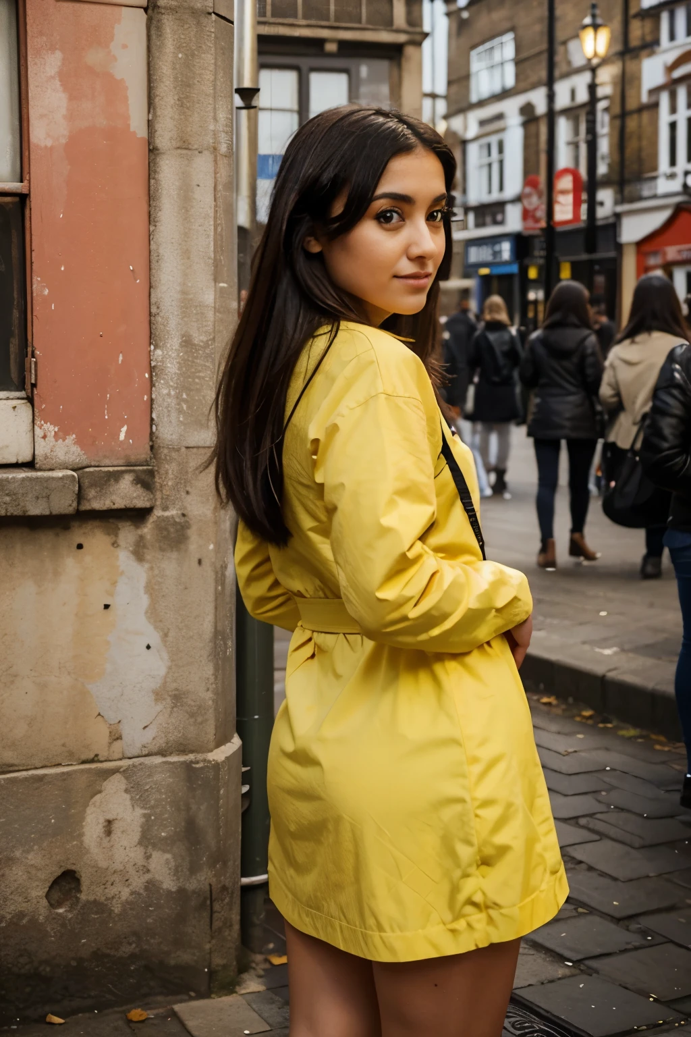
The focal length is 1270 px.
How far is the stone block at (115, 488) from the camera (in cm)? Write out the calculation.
Endpoints: (78, 489), (154, 486)
Real size: about 18.8 cm
Size in pixels = sqrt((154 - 78)^2 + (489 - 486)^2) = 76 px
Depth = focal length * real size / size in pixels = 1270 * 18.8 / 76 = 314.2 cm
